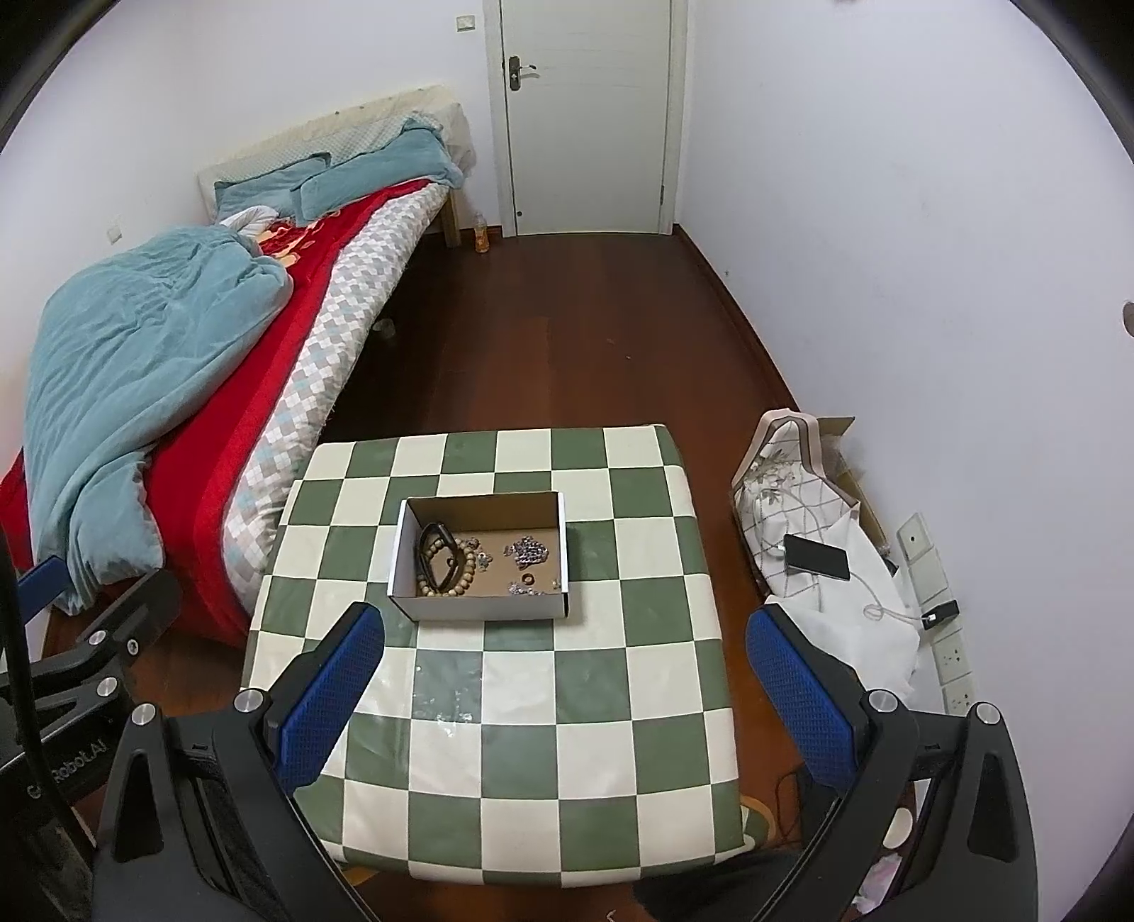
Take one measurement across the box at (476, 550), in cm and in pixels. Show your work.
Actual size ≈ 13.7 cm
Edges: (475, 495), (478, 620)
Apparent size = √((478 - 475)² + (620 - 495)²) = 125 px
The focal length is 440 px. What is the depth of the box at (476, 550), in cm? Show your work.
Depth = focal length · actual size / apparent size = 440 · 13.7 / 125 = 48.2 cm
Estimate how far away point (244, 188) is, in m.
1.44
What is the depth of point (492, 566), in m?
0.50
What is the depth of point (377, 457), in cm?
60.1
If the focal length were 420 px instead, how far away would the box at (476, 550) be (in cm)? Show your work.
Depth = focal length · actual size / apparent size = 420 · 13.7 / 125 = 46.0 cm
